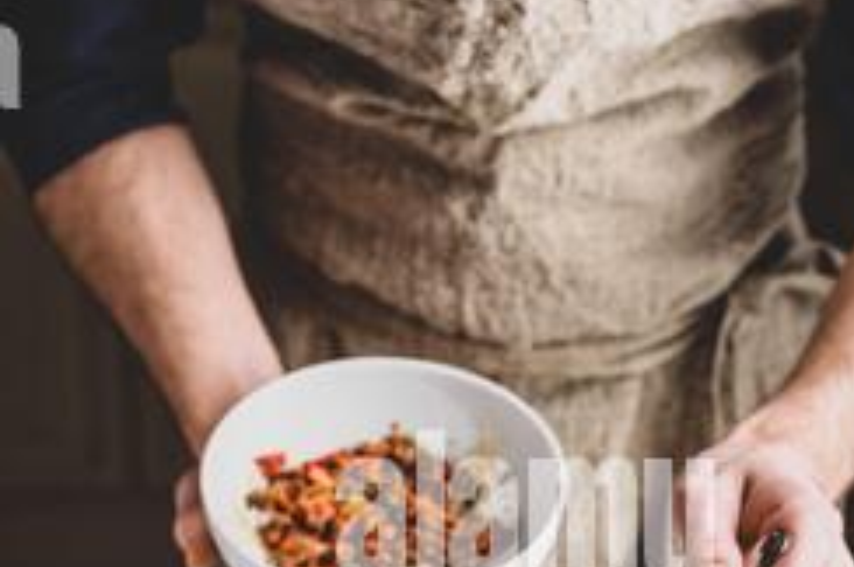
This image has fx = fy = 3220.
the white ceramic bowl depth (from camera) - 4 ft
